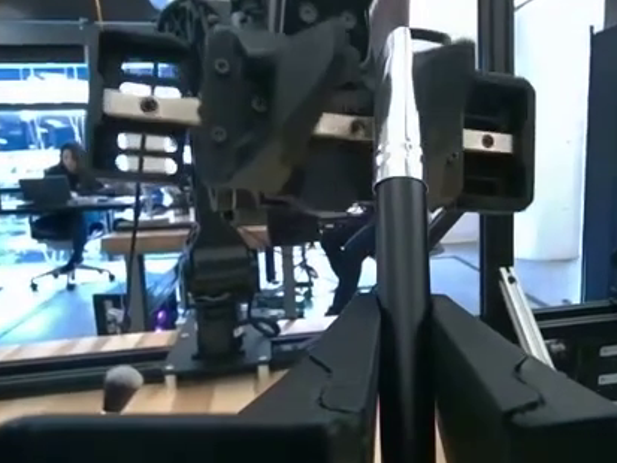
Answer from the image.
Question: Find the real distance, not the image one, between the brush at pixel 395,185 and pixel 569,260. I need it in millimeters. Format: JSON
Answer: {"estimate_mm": 4280}

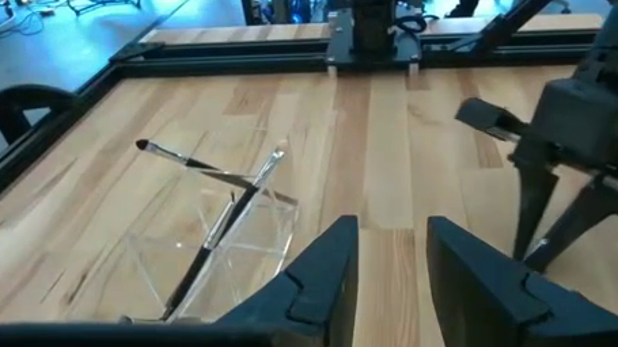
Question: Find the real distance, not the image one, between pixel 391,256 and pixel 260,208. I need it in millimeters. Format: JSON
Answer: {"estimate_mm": 129}

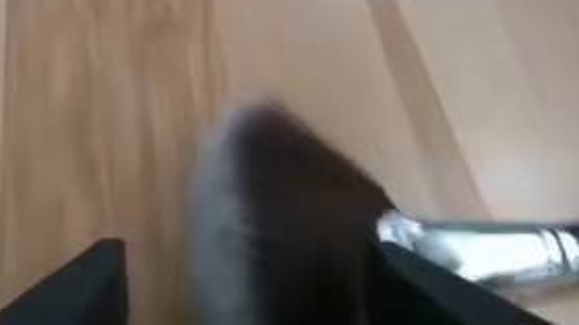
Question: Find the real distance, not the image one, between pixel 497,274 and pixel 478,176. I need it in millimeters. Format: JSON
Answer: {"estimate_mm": 28}

